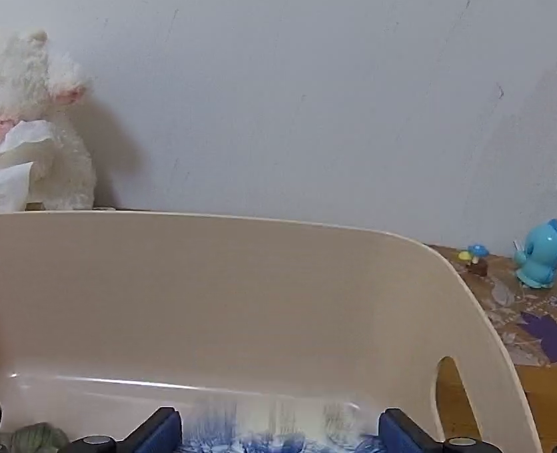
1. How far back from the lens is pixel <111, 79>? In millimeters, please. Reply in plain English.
The estimated depth of pixel <111, 79> from the camera is 508 mm.
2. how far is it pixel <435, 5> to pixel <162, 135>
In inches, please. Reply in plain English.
Measured point to point, pixel <435, 5> and pixel <162, 135> are 12.2 in apart.
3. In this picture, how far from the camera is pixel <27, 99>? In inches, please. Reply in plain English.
The range from the camera to pixel <27, 99> is 16.7 in.
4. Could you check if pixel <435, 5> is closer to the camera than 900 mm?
Yep
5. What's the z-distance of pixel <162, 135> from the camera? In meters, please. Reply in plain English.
From where the picture was taken, pixel <162, 135> is about 0.526 m away.
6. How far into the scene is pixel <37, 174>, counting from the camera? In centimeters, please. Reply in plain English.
Seen from the camera, pixel <37, 174> lies at a depth of 40.9 cm.
